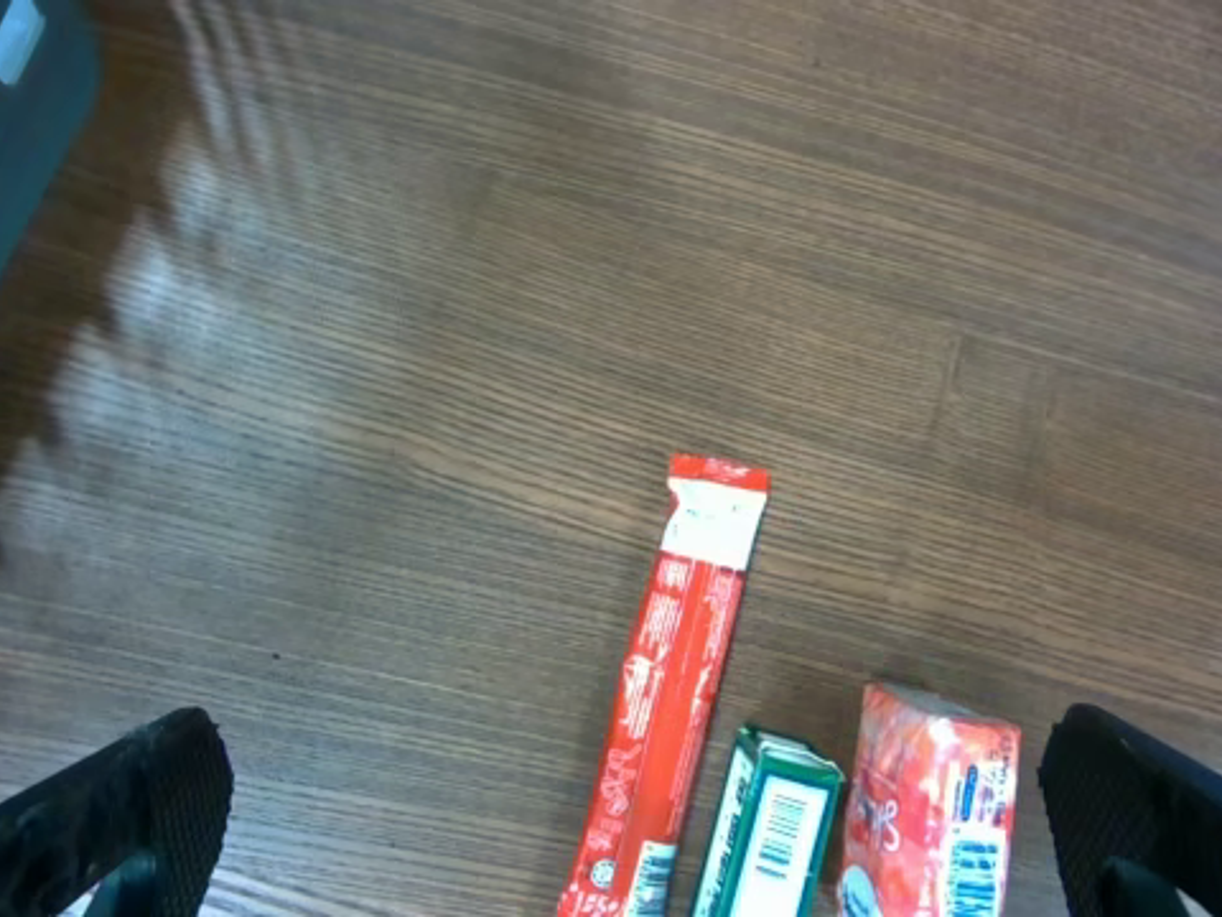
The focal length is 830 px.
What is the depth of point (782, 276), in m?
0.272
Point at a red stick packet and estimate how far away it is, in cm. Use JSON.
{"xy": [721, 487], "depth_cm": 25.4}
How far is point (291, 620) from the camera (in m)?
0.243
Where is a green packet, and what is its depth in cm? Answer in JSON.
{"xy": [782, 785], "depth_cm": 22.4}
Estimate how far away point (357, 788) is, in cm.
24.1
